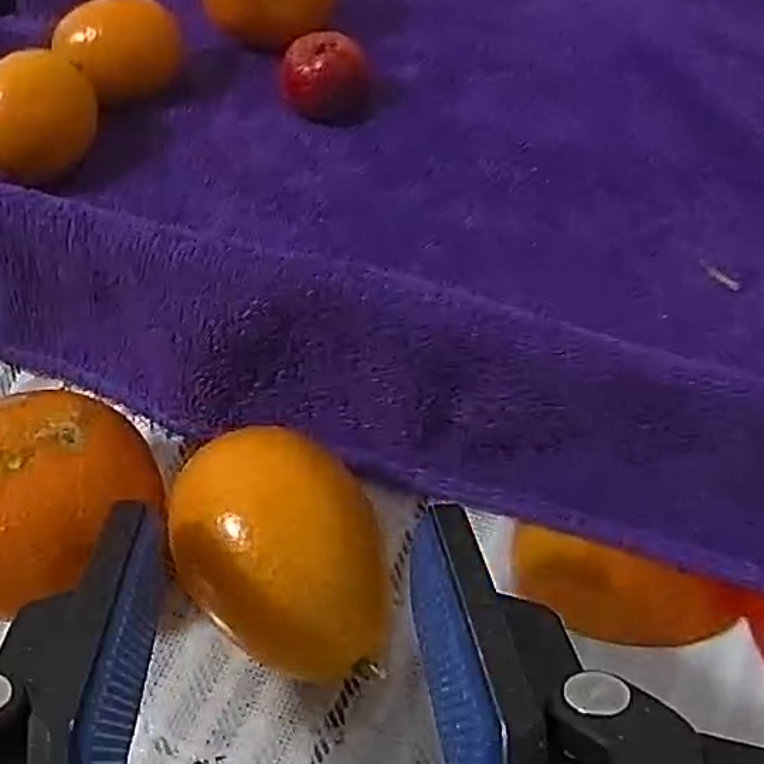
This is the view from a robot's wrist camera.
Prompt: Suppose the round orange @ x=30, y=498 leans over sideways onto the oval orange @ x=277, y=547. Which side of the round orange @ x=30, y=498 should be propped, left or right, camera's view?
(A) left (B) right
Response: B

Prompt: Which side of the small red fruit @ x=322, y=75 would I tap, left or right as seen in the image, to move it closer to the round orange @ x=30, y=498?
(A) right (B) left
Response: A

Prompt: With a depth crop keeping only points farther than some threshold, which of the oval orange @ x=277, y=547 or the small red fruit @ x=322, y=75 could be kept while the other is removed?
(A) the small red fruit (B) the oval orange
Response: A

Prompt: If the rule is 'grab the oval orange @ x=277, y=547 unless it is closer to the camera than the small red fruit @ x=322, y=75', should the oval orange @ x=277, y=547 be grabbed?
(A) yes (B) no
Response: B

